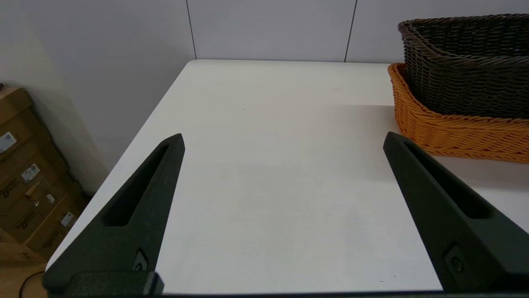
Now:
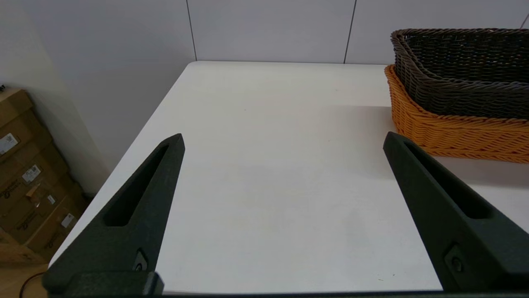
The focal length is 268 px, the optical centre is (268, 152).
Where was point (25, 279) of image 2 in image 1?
[24, 278]
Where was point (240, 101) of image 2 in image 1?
[241, 100]
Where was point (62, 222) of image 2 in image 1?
[61, 221]
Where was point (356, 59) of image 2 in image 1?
[358, 57]
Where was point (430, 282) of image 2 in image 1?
[434, 284]
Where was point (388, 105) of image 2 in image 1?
[391, 104]
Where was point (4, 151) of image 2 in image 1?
[3, 149]
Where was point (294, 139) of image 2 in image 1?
[295, 138]
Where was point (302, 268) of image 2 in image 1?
[303, 270]
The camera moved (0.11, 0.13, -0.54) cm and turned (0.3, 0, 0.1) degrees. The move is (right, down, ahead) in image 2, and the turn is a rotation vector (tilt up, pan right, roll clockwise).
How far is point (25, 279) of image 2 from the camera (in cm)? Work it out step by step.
In image 1: (24, 278)
Lens distortion: small
Without the rotation = (24, 278) rotated by (-0.3, 0, -0.1) degrees = (24, 280)
Disparity in x = 24 - 25 = -1 px, too small to triangulate
Estimated depth ≈ 99.7 cm
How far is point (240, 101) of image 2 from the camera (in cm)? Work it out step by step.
In image 1: (241, 100)
Lens distortion: small
Without the rotation = (241, 100) rotated by (-0.3, 0, -0.1) degrees = (241, 102)
Disparity in x = 241 - 240 = 1 px, too small to triangulate
Estimated depth ≈ 55.4 cm
